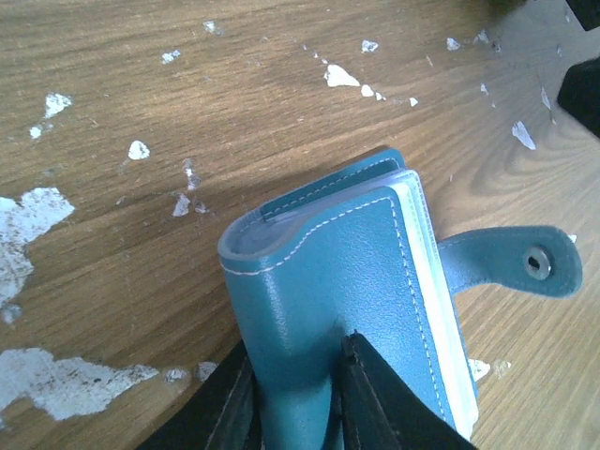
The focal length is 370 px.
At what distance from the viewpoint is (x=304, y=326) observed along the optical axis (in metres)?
0.079

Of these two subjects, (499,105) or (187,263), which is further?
(499,105)

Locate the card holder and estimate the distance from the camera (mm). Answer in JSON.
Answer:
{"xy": [338, 273], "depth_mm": 86}

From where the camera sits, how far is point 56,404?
0.075 m

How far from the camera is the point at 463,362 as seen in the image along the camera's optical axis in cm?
11.6

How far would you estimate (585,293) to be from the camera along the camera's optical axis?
21.3 centimetres

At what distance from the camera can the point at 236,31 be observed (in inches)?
3.92

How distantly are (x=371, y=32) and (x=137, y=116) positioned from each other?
8.7cm

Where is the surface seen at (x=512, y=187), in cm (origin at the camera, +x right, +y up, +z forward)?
(10.2, 2.0, 17.4)

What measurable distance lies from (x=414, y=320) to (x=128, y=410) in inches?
2.94

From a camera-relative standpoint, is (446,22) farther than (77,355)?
Yes

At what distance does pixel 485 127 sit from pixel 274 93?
107mm

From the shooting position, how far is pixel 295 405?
3.09 inches

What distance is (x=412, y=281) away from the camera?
0.329ft

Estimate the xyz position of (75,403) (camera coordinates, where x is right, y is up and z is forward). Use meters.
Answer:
(-0.047, -0.037, 0.077)

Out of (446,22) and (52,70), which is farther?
(446,22)

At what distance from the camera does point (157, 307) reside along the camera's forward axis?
0.086 metres

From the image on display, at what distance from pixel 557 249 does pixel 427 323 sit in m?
0.039
